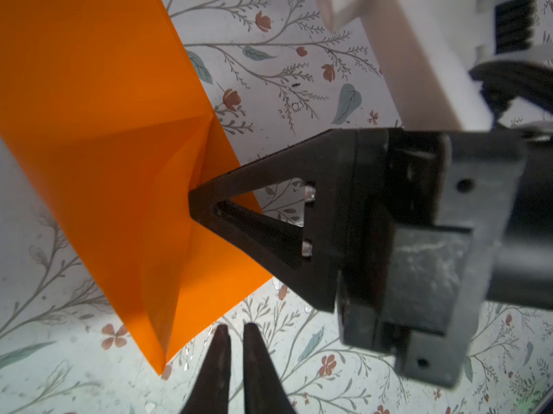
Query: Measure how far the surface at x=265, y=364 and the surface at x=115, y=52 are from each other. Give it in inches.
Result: 5.8 inches
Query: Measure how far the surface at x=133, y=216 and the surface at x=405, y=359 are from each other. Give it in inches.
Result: 4.9 inches
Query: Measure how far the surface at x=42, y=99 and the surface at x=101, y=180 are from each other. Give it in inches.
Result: 1.7 inches
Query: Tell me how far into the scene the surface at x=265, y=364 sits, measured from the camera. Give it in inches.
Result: 2.7 inches
